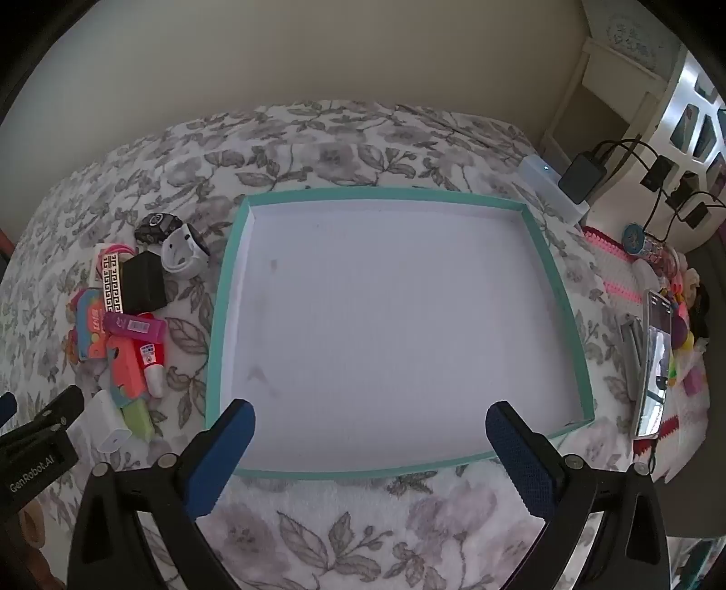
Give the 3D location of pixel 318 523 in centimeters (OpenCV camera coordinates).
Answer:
(-3.4, 14.3, 15.6)

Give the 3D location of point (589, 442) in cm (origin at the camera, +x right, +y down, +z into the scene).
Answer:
(21.1, 11.7, 18.5)

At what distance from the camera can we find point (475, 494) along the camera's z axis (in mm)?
168

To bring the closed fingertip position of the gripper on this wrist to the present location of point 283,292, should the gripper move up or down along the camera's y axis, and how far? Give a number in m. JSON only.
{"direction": "up", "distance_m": 0.059}

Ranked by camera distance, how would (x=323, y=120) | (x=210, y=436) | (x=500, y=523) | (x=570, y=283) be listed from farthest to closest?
(x=323, y=120), (x=570, y=283), (x=500, y=523), (x=210, y=436)

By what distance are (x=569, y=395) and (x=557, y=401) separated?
1.4cm

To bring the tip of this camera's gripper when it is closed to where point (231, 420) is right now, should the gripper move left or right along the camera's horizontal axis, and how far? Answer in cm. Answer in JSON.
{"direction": "left", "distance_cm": 4.7}

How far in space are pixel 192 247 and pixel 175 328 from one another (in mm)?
74

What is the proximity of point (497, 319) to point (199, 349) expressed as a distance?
0.255 metres

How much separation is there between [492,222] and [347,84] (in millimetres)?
358

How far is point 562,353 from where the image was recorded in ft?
0.695

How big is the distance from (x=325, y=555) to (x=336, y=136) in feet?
1.484

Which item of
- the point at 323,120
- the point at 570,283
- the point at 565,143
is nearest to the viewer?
the point at 570,283

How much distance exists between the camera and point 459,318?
0.728ft

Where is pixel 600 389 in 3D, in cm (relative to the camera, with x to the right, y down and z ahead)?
(23.7, 7.1, 20.5)

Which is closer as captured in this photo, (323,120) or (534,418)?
(534,418)

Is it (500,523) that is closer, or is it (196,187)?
(500,523)

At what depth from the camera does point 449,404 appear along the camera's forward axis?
0.638 ft

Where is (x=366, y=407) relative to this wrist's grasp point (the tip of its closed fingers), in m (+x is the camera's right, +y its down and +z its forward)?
(-0.002, 0.025, 0.061)

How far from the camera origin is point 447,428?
0.187 m

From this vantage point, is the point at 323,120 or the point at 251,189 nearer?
the point at 251,189

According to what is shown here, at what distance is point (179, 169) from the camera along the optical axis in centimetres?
27.9

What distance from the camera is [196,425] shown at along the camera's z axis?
0.580ft

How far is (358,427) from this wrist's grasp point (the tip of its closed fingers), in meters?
0.068

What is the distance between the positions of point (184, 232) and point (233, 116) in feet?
1.047

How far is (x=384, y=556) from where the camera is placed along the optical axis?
0.147 metres

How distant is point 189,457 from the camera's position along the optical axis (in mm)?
61
